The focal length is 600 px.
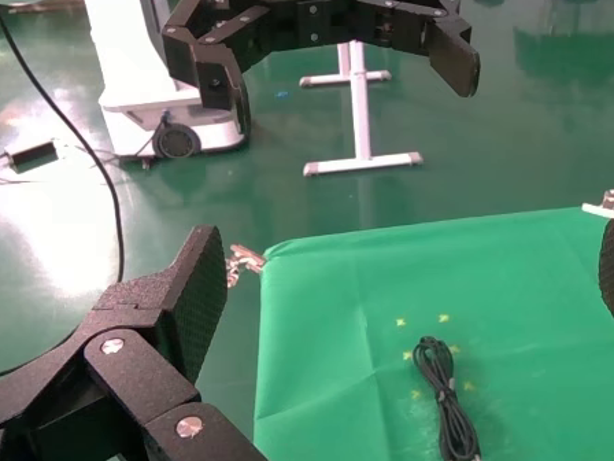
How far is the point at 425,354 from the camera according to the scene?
0.748 m

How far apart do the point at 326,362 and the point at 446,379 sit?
0.151 m

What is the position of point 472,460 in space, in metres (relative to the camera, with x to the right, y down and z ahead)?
(0.176, 0.244, 0.627)

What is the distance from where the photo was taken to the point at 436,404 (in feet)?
2.292

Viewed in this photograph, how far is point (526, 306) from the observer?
799 mm

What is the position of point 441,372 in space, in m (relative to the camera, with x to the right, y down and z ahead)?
(0.166, 0.174, 0.725)

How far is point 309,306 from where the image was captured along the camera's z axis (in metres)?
0.855

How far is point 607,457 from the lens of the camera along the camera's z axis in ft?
1.985

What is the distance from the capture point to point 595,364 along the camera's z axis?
0.696m

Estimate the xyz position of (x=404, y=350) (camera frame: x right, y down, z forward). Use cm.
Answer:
(12.7, 15.4, 76.4)

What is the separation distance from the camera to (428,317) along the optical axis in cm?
80.6

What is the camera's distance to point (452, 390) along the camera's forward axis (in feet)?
2.295

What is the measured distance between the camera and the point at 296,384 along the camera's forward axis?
74.6 cm

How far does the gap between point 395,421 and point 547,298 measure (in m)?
0.294
